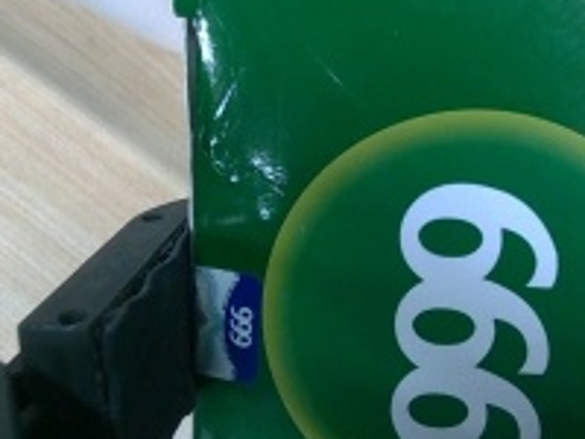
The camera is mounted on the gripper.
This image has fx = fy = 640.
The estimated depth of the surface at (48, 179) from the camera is 0.21 metres.
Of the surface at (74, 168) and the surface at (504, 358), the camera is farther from the surface at (74, 168).
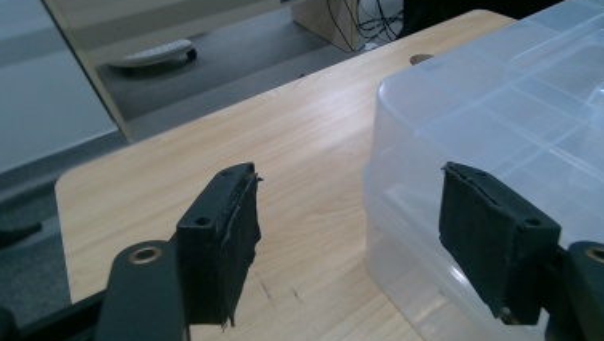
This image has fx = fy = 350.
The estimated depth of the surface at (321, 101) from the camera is 0.50 metres.
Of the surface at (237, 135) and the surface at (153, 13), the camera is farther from the surface at (153, 13).
